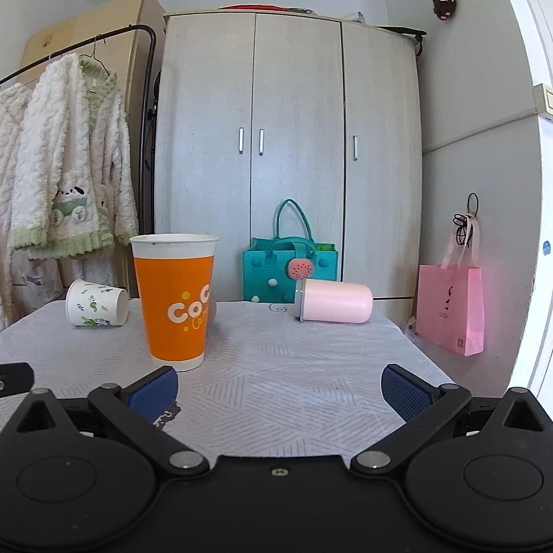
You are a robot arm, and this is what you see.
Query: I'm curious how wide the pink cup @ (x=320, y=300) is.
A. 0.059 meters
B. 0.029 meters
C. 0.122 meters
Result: A
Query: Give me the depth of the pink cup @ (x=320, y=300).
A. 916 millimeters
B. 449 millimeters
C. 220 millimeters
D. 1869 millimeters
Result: B
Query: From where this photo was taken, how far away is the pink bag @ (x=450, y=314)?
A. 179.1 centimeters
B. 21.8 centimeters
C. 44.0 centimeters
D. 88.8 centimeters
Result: D
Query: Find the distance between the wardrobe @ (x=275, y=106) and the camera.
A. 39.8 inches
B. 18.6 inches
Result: A
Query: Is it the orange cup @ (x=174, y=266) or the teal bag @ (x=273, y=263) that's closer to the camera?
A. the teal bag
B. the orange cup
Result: B
